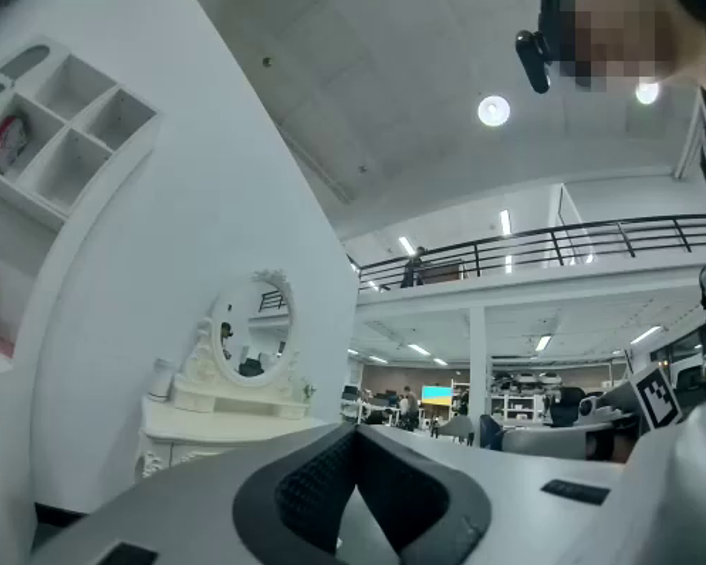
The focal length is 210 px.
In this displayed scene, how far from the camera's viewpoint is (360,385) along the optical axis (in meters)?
6.938

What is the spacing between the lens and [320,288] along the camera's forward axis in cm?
171.5

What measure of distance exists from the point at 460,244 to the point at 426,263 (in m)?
0.770

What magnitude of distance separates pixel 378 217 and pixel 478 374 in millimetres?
4333

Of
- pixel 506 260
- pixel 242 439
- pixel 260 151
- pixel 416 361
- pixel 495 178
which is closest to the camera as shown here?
pixel 242 439

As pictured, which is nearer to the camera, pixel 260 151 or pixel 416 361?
pixel 260 151

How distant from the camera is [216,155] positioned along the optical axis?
3.833 feet

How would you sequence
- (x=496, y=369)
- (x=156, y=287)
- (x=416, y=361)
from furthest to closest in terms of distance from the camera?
(x=416, y=361), (x=496, y=369), (x=156, y=287)

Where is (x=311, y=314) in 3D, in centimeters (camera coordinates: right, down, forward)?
(-31.1, 23.7, 158.3)

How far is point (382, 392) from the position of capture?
6.712 m

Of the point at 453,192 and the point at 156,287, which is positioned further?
the point at 453,192

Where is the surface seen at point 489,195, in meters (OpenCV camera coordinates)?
(3.177, -2.151, 4.494)

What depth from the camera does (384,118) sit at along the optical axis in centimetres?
410.7

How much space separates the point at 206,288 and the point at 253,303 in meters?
0.286

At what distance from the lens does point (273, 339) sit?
4.207ft

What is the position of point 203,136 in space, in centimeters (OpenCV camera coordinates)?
(-93.2, -95.3, 110.4)

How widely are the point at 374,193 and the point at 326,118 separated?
213.5 cm

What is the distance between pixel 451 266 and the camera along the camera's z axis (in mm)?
3843

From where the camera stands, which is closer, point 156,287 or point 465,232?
point 156,287

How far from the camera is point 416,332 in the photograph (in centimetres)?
498.0

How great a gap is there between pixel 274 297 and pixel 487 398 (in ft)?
9.932

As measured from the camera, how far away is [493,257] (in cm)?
362.2

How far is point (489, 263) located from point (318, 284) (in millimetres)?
3502
